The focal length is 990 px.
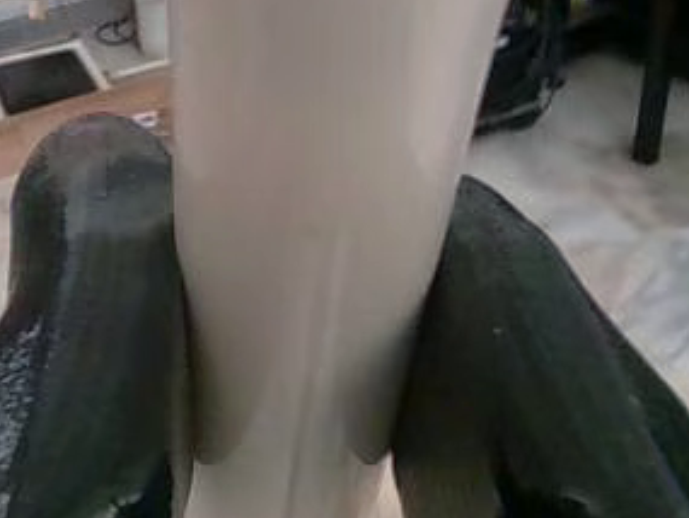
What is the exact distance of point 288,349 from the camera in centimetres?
7.8

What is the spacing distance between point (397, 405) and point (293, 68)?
0.040 m

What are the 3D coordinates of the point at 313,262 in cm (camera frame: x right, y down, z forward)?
(-0.2, 0.0, 7.1)

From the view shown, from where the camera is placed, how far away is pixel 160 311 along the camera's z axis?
0.073 metres

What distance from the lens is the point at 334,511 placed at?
0.099 metres

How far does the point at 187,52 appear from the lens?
0.208 ft

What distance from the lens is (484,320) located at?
78 millimetres

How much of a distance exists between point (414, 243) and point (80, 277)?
0.082ft

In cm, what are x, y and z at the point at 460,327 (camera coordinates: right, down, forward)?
(0.9, 0.5, 8.0)

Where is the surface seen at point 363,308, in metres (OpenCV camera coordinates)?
(0.001, 0.004, 0.076)

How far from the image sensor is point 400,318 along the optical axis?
0.079 metres

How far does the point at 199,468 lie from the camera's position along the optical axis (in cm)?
9.3

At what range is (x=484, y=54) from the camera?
0.220 ft

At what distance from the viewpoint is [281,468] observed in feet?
0.296
